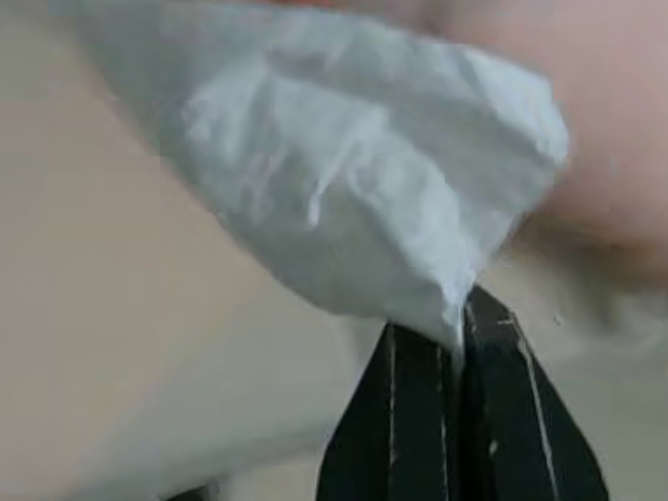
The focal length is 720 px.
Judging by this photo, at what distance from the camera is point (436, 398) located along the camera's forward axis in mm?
78

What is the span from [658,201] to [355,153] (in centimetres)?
25.8

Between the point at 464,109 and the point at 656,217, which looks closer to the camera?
the point at 464,109

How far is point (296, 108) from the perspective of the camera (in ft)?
0.296

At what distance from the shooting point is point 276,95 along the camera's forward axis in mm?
90

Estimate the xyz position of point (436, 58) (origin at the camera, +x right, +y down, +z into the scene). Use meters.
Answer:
(0.013, -0.024, 0.090)

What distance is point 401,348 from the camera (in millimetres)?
83

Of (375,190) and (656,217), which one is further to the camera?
(656,217)

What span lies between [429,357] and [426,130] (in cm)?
2.9

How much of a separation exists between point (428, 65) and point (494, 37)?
7.00 inches

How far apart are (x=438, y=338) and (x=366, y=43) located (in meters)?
0.038

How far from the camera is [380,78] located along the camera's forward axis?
89 millimetres

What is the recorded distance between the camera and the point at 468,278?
3.47 inches

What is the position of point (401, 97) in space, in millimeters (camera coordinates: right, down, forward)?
(9, -19, 90)

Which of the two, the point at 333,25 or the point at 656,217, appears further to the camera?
the point at 656,217

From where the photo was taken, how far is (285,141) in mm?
89

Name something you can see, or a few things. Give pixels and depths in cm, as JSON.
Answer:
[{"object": "crumpled white tissue", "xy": [334, 153], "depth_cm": 8.9}]

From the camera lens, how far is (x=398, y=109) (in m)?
0.091
